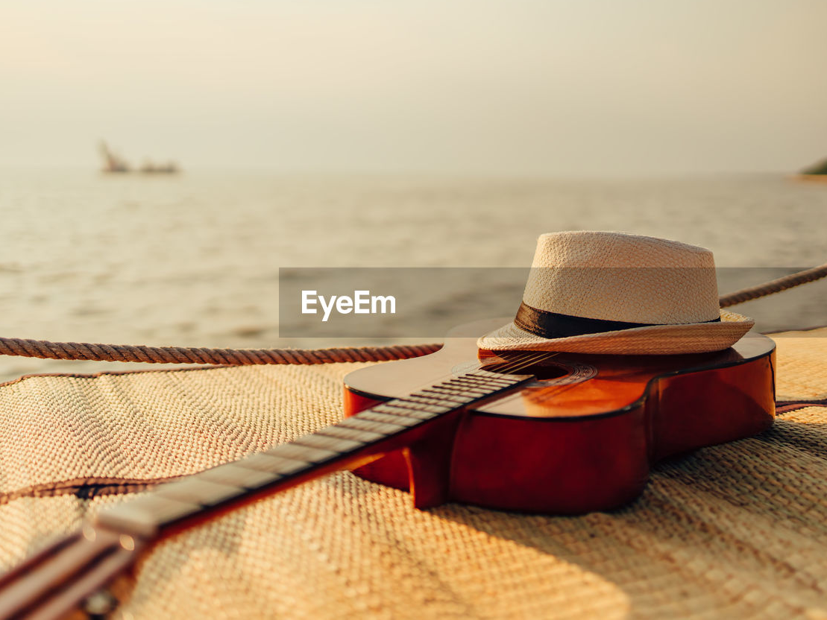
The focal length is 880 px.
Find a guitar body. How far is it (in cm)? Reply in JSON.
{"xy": [566, 423], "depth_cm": 74.3}
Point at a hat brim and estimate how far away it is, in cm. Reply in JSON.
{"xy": [627, 338], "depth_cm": 91.5}
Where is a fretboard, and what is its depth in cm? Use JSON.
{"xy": [303, 457], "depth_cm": 62.9}
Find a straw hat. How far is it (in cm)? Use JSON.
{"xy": [620, 299], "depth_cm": 93.1}
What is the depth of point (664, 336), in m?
0.921
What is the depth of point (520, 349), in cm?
96.0
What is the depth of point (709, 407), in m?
0.911
